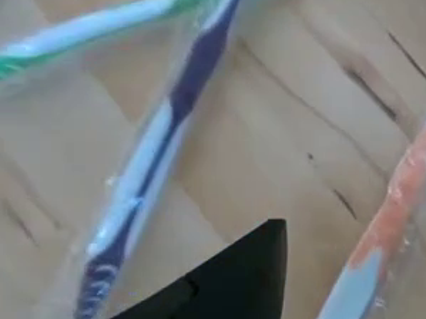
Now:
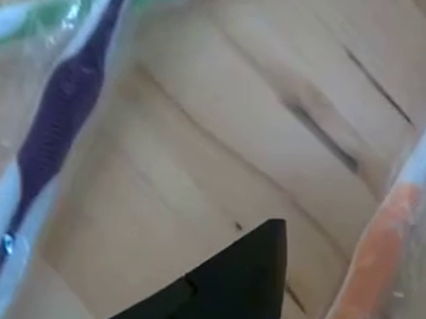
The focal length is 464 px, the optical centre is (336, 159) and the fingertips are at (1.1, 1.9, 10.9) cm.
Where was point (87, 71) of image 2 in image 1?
[217, 42]
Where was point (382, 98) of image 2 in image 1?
[414, 69]
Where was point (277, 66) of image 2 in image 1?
[339, 44]
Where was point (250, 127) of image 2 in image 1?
[319, 87]
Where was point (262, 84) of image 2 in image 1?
[329, 57]
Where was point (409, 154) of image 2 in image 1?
out of view
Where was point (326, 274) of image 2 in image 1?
[371, 191]
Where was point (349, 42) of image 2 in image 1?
[391, 28]
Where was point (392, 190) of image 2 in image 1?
[420, 134]
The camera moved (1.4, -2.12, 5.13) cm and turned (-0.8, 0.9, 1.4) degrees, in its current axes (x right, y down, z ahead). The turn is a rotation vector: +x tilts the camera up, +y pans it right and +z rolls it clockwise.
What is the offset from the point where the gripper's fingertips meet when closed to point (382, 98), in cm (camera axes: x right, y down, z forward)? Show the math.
Same point in image 1: (414, 69)
Lens distortion: small
Corrected for the turn = (414, 69) rotated by (0.8, -0.9, -1.4) degrees = (404, 61)
Shift in y = 61 − 98 = -37 px
Pixels from centre = 61 − 159 = -98 px
Depth = (focal length × move down − pixels from centre × move ahead) / shift = (464 × (-2.12) − (-98) × 5.13) / (-37) = (-983.68 − (-502.74)) / (-37) = -480.94 / (-37) = 13.0 cm
Right of the camera = (x − centre x) × depth / focal length = (382 − 336) × 13.0 / 464 = 1.3 cm
Down from the camera = (y − centre y) × depth / focal length = (98 − 159) × 13.0 / 464 = -1.7 cm
Offset = (right, down, depth) − fingertips = (1.3, -1.7, 13.0) − (1.1, 1.9, 10.9) = (0.2, -3.6, 2.1) cm
Between the fingers? no
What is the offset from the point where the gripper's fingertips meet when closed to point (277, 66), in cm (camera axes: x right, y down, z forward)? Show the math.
Same point in image 1: (339, 44)
Lens distortion: small
Corrected for the turn = (339, 44) rotated by (0.8, -0.9, -1.4) degrees = (329, 37)
Shift in x = 329 − 277 = 52 px
Pixels from centre = 329 − 336 = -7 px
Depth = (focal length × move right − pixels from centre × move ahead) / shift = (464 × 1.4 − (-7) × 5.13) / 52 = (649.6 − (-35.91)) / 52 = 685.51 / 52 = 13.2 cm
Right of the camera = (x − centre x) × depth / focal length = (277 − 336) × 13.2 / 464 = -1.7 cm
Down from the camera = (y − centre y) × depth / focal length = (66 − 159) × 13.2 / 464 = -2.6 cm
Offset = (right, down, depth) − fingertips = (-1.7, -2.6, 13.2) − (1.1, 1.9, 10.9) = (-2.8, -4.5, 2.3) cm
Between the fingers? no
